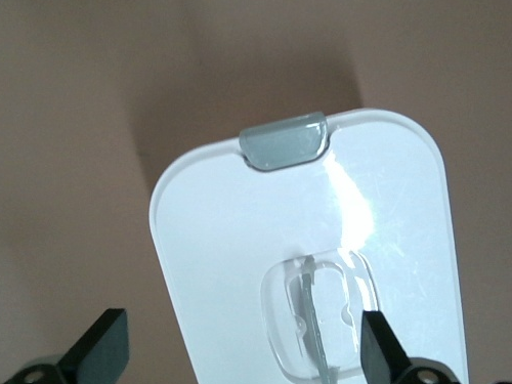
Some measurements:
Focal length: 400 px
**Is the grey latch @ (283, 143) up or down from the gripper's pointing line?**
up

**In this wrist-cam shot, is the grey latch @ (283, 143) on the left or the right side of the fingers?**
right

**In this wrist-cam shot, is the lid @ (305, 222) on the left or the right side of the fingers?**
right

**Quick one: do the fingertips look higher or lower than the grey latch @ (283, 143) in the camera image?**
lower

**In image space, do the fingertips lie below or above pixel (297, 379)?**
above

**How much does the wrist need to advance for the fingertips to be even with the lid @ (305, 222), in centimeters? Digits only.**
15.0

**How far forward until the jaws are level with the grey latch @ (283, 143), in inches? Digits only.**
5.3

